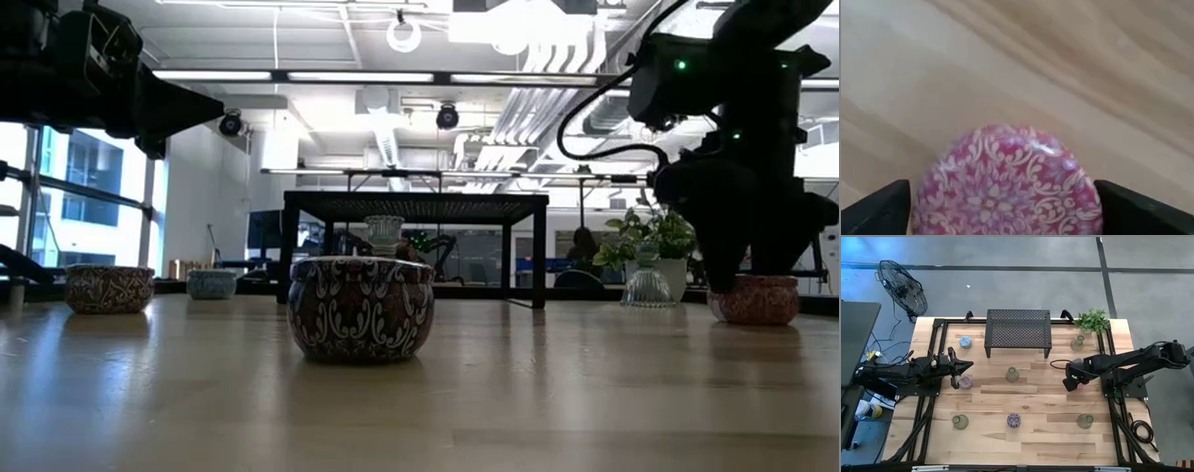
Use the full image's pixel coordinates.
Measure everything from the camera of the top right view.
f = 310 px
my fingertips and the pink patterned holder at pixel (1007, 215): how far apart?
0.6 inches
